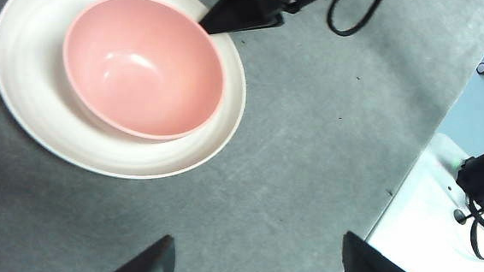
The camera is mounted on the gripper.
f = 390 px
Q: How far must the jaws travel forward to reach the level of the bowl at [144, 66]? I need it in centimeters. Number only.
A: 27.7
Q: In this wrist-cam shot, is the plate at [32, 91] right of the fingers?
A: nope
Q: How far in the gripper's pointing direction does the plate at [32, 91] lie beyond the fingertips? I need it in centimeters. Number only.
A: 21.1
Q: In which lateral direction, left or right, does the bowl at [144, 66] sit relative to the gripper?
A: left
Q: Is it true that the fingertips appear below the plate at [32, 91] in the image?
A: yep
